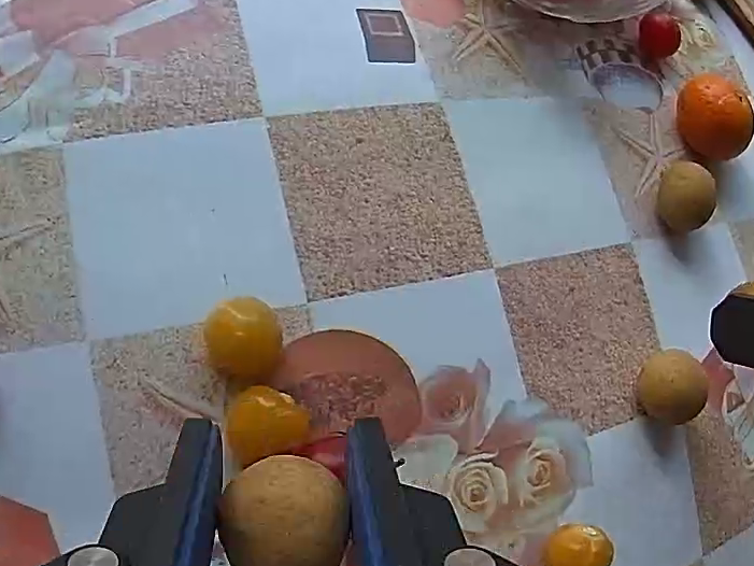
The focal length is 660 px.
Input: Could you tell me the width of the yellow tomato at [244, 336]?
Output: The yellow tomato at [244, 336]: about 2 cm.
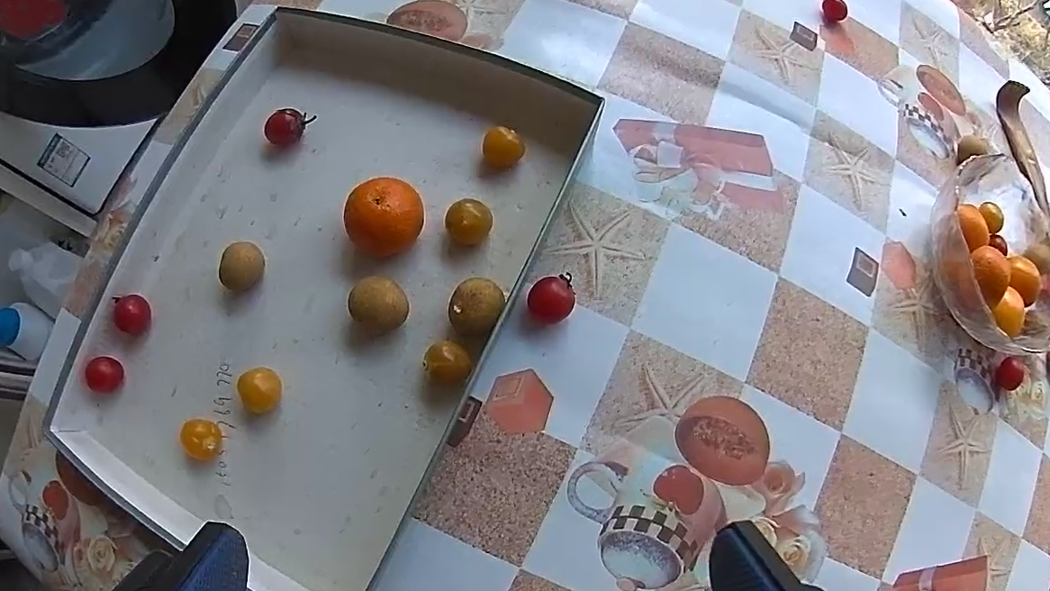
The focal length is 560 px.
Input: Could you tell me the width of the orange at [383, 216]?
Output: The orange at [383, 216]: about 4 cm.
